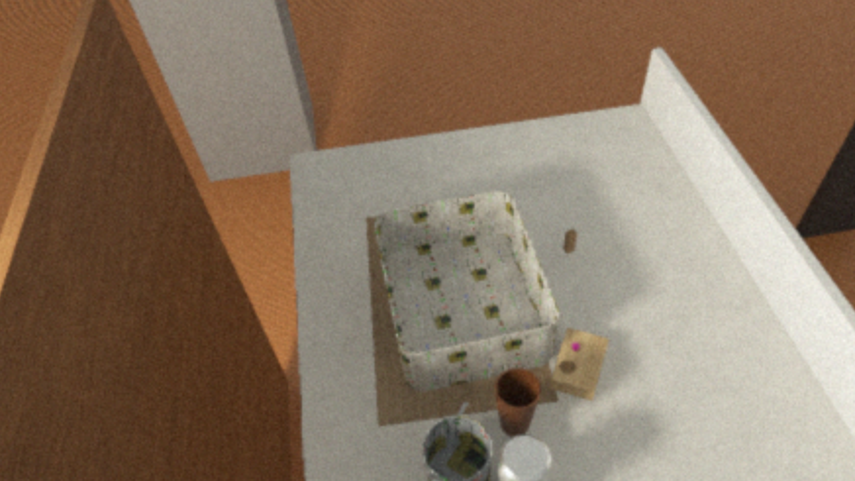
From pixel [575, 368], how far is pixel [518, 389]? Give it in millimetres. 116
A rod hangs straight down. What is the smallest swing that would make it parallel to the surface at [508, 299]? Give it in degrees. 90
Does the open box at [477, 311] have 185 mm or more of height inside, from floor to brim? No.
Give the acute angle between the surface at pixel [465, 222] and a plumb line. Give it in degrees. 0
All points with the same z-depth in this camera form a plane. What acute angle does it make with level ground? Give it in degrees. 43
